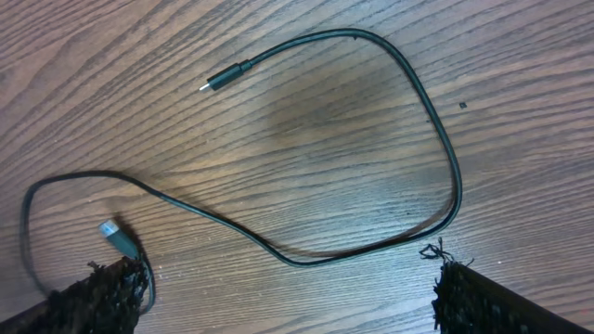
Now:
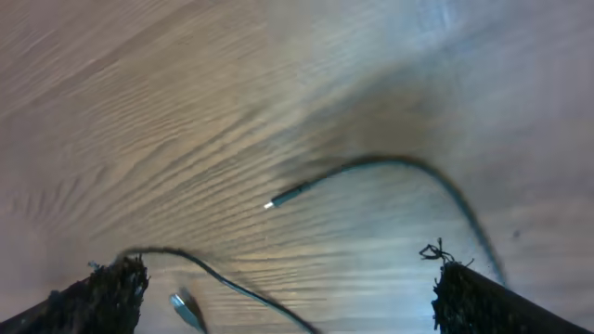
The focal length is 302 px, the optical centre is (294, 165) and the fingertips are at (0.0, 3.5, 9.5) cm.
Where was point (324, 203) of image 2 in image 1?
[270, 91]
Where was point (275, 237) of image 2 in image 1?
[217, 139]
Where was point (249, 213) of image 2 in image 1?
[185, 114]
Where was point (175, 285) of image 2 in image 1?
[106, 212]
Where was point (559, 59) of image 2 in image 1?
out of view
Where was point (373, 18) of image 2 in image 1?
out of view
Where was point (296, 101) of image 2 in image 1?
out of view
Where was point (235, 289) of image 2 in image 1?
[179, 205]
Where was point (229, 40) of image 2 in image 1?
out of view
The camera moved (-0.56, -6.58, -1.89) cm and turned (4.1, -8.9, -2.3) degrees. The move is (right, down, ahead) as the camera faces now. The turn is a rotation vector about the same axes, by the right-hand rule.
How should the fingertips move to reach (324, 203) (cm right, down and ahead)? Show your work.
Match in image 1: (270, 91)
Lens distortion: small
Without the rotation = (270, 91) rotated by (-4.1, 8.9, 2.3) degrees = (320, 114)
Parallax in y = 114 - 203 = -89 px
Pixels from centre = 114 - 165 = -51 px
Depth = (focal length × move down - pixels from centre × move ahead) / parallax = (302 × (-6.58) - (-51) × (-1.89)) / (-89) = (-1987.16 - 96.39) / (-89) = -2083.55 / (-89) = 23.4 cm
Right of the camera = (x - centre x) × depth / focal length = (324 - 294) × 23.4 / 302 = 2.3 cm
Down from the camera = (y - centre y) × depth / focal length = (203 - 165) × 23.4 / 302 = 2.9 cm
From the fingertips = (right, down, depth) - fingertips = (2.3, 2.9, 23.4) - (0.0, 3.5, 9.5) = (2.3, -0.6, 13.9) cm
Between the fingers? no
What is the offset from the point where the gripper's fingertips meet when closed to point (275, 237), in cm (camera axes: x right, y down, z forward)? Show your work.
Match in image 1: (217, 139)
Lens distortion: small
Without the rotation = (217, 139) rotated by (-4.1, 8.9, 2.3) degrees = (266, 159)
Parallax in y = 159 - 237 = -78 px
Pixels from centre = 159 - 165 = -6 px
Depth = (focal length × move down - pixels from centre × move ahead) / parallax = (302 × (-6.58) - (-6) × (-1.89)) / (-78) = (-1987.16 - 11.34) / (-78) = -1998.5 / (-78) = 25.6 cm
Right of the camera = (x - centre x) × depth / focal length = (275 - 294) × 25.6 / 302 = -1.6 cm
Down from the camera = (y - centre y) × depth / focal length = (237 - 165) × 25.6 / 302 = 6.1 cm
From the fingertips = (right, down, depth) - fingertips = (-1.6, 6.1, 25.6) - (0.0, 3.5, 9.5) = (-1.6, 2.6, 16.1) cm
Between the fingers? no
